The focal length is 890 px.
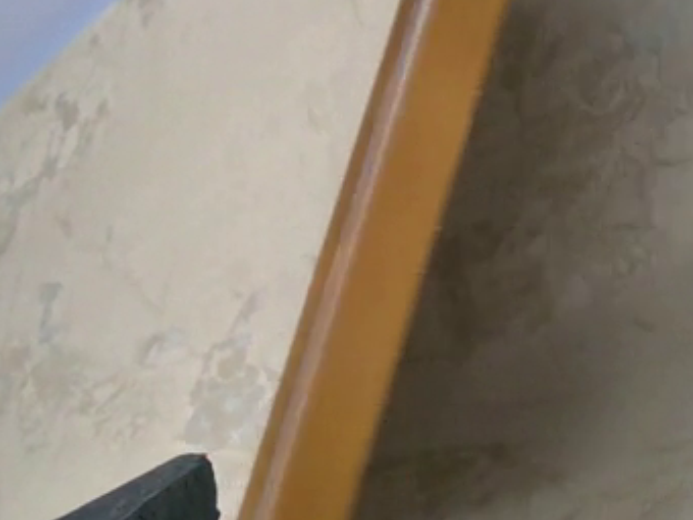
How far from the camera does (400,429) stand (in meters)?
0.52

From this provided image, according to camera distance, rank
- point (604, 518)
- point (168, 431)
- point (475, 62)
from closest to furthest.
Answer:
point (475, 62) → point (604, 518) → point (168, 431)

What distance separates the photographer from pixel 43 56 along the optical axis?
91.1cm

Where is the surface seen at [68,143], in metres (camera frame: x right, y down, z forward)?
(-0.244, -0.102, 0.839)

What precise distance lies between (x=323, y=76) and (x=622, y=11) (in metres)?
0.23

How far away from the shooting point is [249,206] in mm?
660

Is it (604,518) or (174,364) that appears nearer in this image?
(604,518)

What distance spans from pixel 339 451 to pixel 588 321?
26.3cm

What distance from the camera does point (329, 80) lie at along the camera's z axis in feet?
2.11

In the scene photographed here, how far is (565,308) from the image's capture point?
471 mm

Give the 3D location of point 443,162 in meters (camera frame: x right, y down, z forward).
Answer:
(0.027, -0.026, 0.243)

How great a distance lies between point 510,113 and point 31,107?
541 millimetres

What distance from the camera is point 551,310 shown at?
477mm

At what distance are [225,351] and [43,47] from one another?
432 millimetres

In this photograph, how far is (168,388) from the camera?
66.3 centimetres

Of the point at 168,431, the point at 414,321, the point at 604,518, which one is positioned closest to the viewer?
the point at 604,518

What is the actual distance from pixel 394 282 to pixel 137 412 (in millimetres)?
482

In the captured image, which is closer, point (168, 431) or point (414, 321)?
point (414, 321)

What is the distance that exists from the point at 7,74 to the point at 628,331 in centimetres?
71.1

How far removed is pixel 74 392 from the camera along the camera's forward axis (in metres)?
0.73

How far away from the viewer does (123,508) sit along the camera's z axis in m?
0.11

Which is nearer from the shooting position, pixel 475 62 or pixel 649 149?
pixel 475 62

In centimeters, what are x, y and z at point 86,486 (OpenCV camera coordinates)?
(-19.4, 17.3, 69.2)
